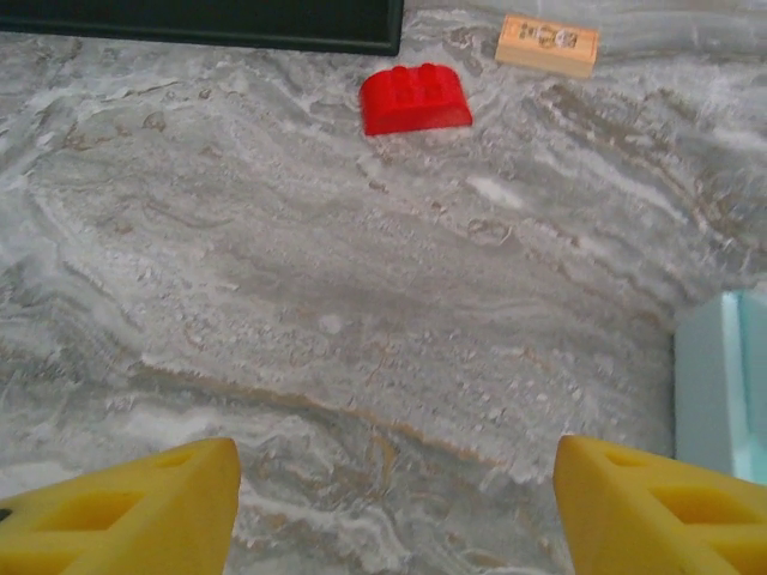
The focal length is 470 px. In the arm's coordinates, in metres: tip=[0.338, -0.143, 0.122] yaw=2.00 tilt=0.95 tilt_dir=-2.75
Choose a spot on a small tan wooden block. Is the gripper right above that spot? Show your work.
Small tan wooden block: at (548, 44)
Where the gripper would land: (383, 506)
Gap right in the picture ~ 0.098 m
Gap up in the picture ~ 0.258 m
Picture right, in the arm's axes = (cos(yaw), sin(yaw)) = (cos(2.00), sin(2.00)) = (-0.416, 0.909)
Picture up, in the arm's axes = (-sin(yaw), cos(yaw)) = (-0.909, -0.416)
Move = gap right * picture right + gap up * picture up = 0.098 * (-0.416, 0.909) + 0.258 * (-0.909, -0.416) = (-0.275, -0.018) m
Target = tip + move = (0.338, -0.143) + (-0.275, -0.018) = (0.063, -0.161) m
Length of the move = sqrt((-0.275)**2 + (-0.018)**2) = 0.276 m
Lined up (within 0.02 m)? 0.276 >= 0.02, so no
